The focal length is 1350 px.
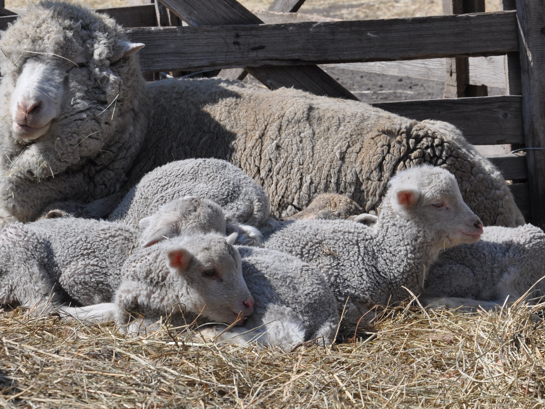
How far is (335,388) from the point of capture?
17.7 ft

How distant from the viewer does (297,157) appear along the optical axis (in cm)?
870

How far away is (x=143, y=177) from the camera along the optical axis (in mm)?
8282

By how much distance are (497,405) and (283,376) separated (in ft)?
2.95

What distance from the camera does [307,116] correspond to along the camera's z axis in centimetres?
882

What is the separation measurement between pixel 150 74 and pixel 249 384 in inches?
394

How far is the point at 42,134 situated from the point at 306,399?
11.5 feet

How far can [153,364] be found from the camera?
5.52 metres

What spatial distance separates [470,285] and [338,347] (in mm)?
1472

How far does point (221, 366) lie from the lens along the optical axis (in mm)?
5658

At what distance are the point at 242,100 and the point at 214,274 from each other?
3171 millimetres

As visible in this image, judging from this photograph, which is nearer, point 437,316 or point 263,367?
point 263,367

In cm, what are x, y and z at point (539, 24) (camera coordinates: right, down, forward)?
(201, -135, 1018)

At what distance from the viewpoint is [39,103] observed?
7736 millimetres

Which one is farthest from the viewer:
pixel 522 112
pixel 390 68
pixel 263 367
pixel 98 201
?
pixel 390 68

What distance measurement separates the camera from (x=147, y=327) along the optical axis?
636 centimetres

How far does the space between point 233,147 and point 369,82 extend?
1586cm

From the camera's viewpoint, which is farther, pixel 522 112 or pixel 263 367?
pixel 522 112

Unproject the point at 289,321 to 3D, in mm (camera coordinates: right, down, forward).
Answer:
(79, 541, 6281)

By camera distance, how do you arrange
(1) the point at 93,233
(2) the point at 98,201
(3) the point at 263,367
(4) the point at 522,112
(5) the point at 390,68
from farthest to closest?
1. (5) the point at 390,68
2. (4) the point at 522,112
3. (2) the point at 98,201
4. (1) the point at 93,233
5. (3) the point at 263,367

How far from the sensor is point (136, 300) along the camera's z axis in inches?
249

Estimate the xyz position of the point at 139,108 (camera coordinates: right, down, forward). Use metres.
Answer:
(-0.88, -0.63, 8.90)
